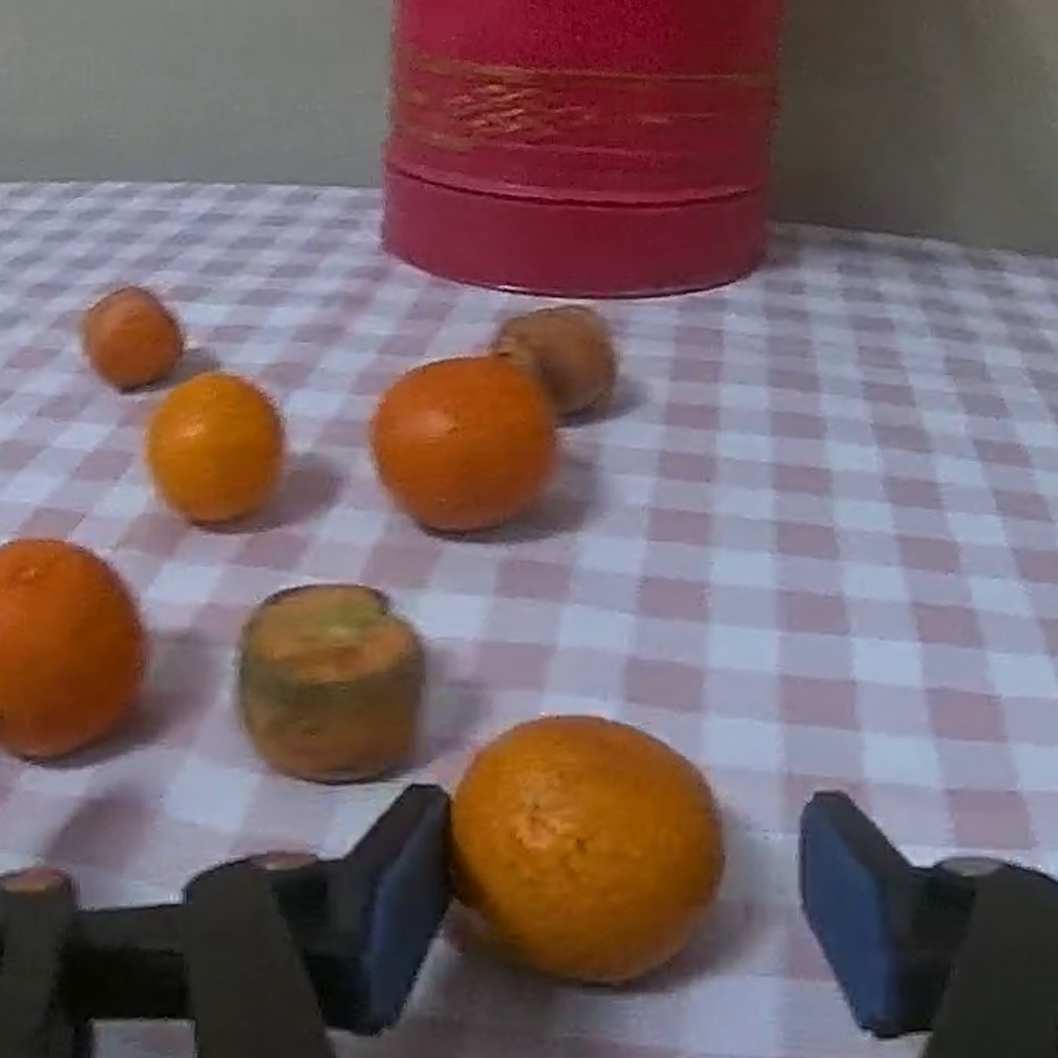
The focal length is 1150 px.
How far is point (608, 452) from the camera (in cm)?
27.8
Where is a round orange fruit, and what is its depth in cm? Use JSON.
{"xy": [40, 620], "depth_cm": 16.3}
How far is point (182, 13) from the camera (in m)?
0.454
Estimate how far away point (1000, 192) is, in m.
0.468
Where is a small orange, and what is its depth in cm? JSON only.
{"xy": [580, 830], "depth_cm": 12.1}
